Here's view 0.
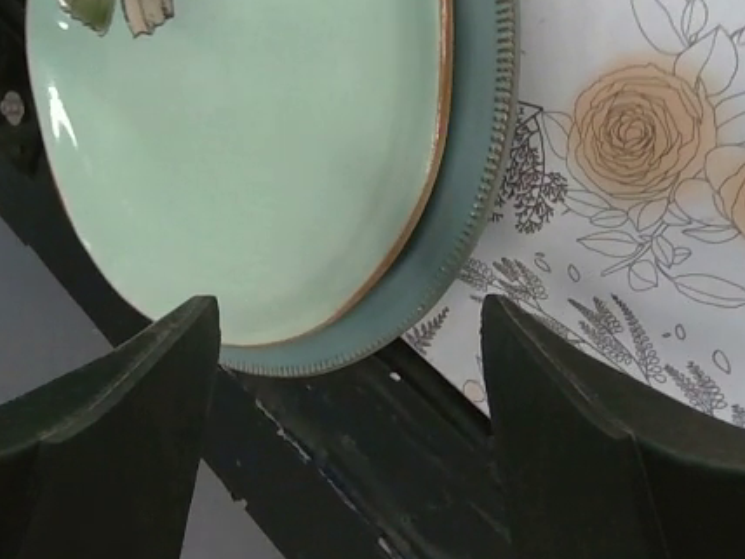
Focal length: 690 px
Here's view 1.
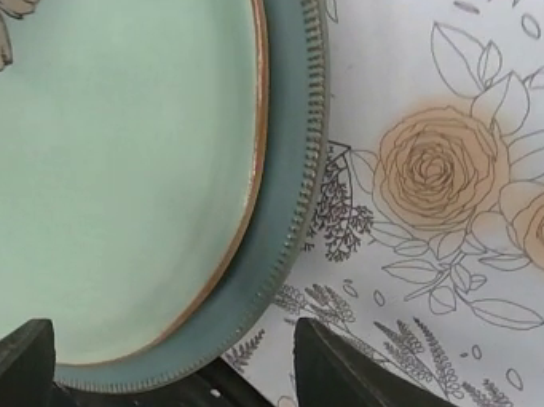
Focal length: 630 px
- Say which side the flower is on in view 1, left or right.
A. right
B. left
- A. right
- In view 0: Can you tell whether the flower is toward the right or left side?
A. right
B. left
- A. right
